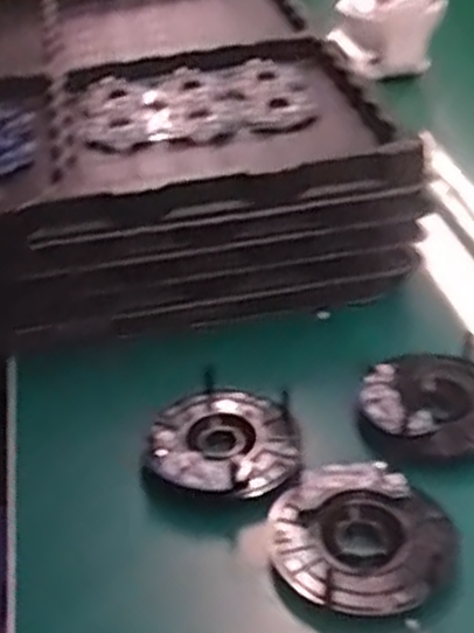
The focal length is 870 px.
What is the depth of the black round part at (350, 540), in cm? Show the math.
Endpoints: (266, 539), (457, 539)
Physical span ≈ 10.9 cm
Apparent span = 457 - 266 = 191 px
Distance = focal length · physical span / apparent span = 870 · 10.9 / 191 = 49.6 cm
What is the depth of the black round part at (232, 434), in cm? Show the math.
Endpoints: (143, 446), (302, 446)
Physical span ≈ 10.3 cm
Apparent span = 302 - 143 = 159 px
Distance = focal length · physical span / apparent span = 870 · 10.3 / 159 = 56.4 cm
